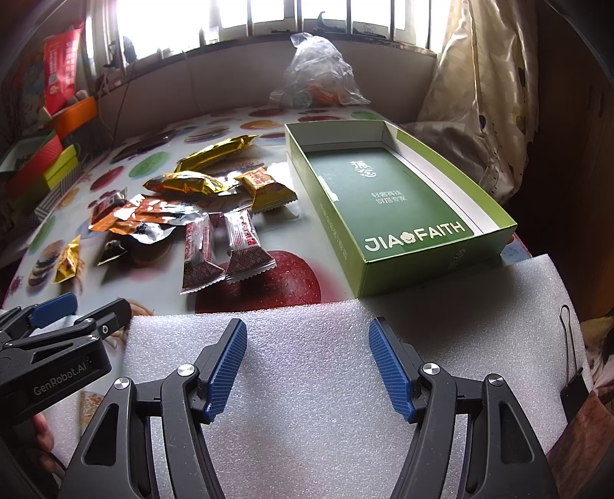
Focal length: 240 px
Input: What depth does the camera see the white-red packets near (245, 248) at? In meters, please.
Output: 0.152 meters
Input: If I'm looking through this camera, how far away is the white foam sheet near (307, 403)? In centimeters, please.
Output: 10.0 centimeters
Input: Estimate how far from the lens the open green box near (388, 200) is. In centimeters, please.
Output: 20.7 centimeters
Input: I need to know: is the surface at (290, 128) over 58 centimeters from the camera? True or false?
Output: false
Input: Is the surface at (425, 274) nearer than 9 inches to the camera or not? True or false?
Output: true
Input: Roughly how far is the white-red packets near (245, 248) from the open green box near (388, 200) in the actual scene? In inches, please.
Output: 5.4 inches
